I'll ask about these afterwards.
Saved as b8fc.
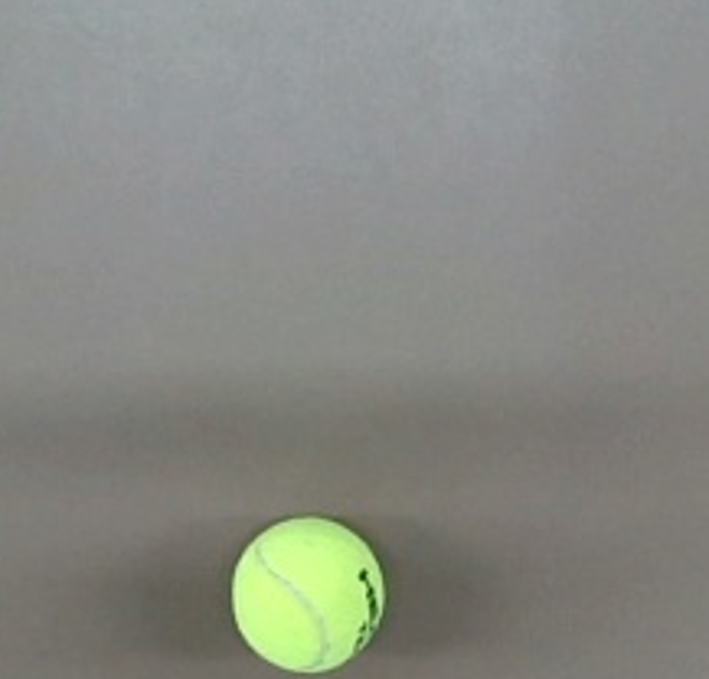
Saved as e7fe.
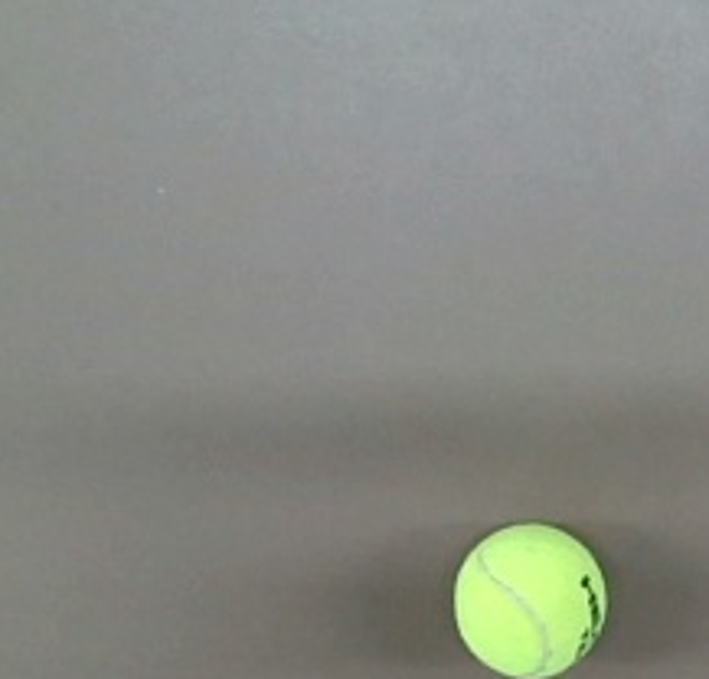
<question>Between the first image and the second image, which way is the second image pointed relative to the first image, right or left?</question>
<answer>left</answer>
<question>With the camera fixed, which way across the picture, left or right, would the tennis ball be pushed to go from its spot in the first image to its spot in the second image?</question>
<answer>right</answer>
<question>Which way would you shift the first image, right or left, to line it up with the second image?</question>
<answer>right</answer>
